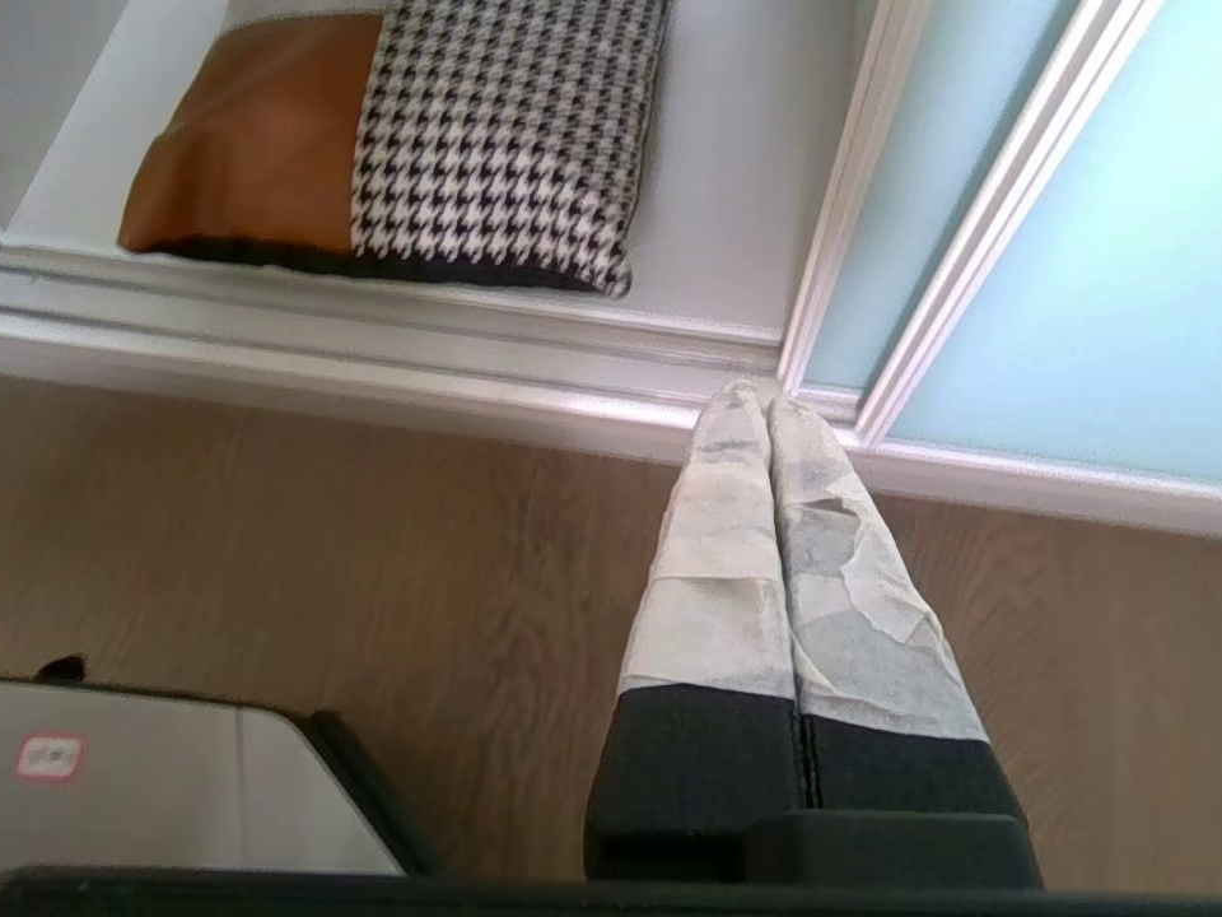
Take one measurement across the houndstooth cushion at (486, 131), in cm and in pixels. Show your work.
Actual size ~ 22.8 cm
Edges: (361, 119), (641, 148)
Apparent size = sqrt((641 - 361)**2 + (148 - 119)**2) = 281 px
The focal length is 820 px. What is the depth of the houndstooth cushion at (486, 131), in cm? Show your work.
Distance from the camera = focal length * actual size / apparent size = 820 * 22.8 / 281 = 66.5 cm
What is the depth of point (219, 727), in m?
0.442
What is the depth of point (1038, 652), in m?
0.739
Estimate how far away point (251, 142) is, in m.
0.650
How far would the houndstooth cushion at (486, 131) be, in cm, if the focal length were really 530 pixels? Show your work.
Distance from the camera = focal length * actual size / apparent size = 530 * 22.8 / 281 = 43.0 cm
